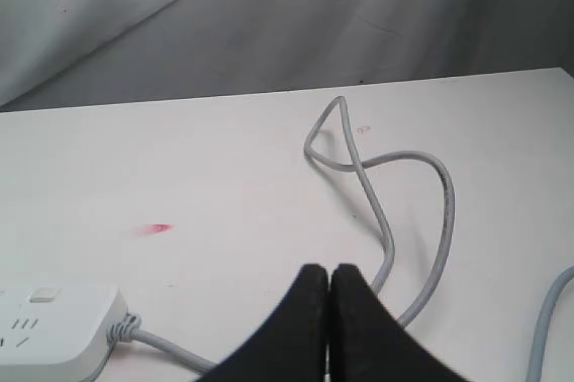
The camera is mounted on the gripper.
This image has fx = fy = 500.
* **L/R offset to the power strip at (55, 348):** Left: 16.2 centimetres
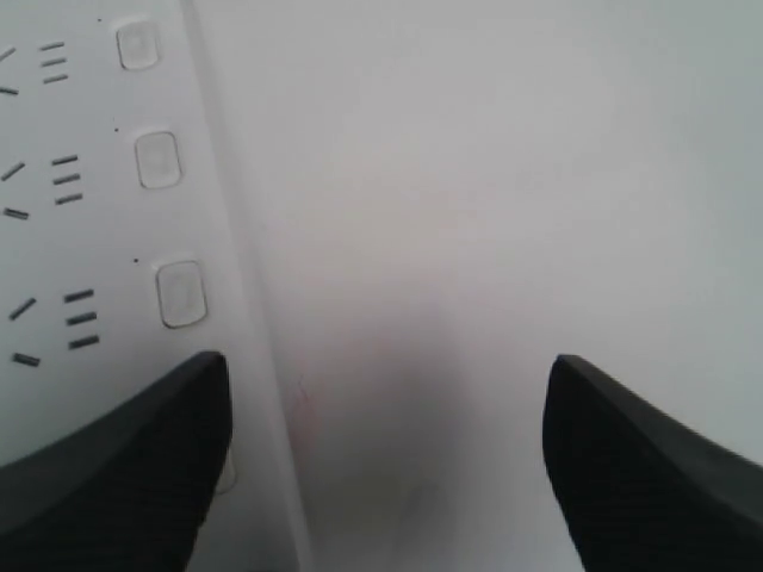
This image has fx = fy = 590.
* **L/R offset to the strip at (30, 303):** Left: 9.0 centimetres
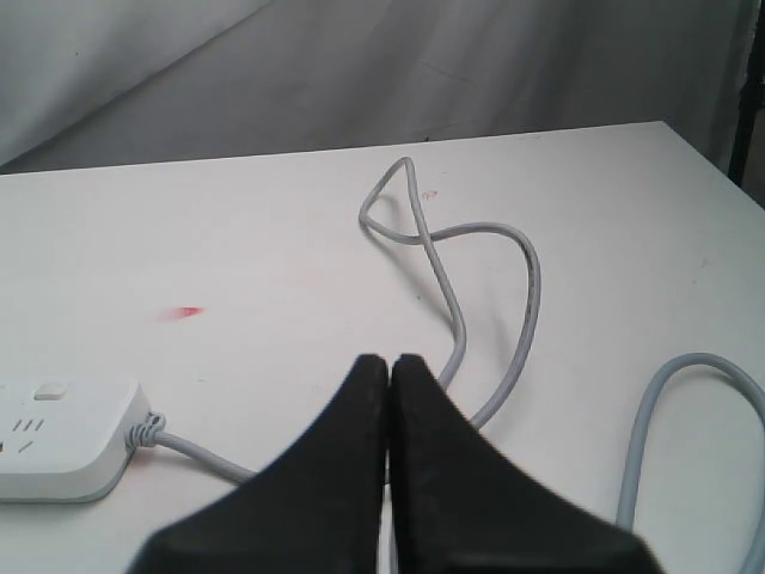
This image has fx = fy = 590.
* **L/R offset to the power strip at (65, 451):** Left: 16.3 centimetres
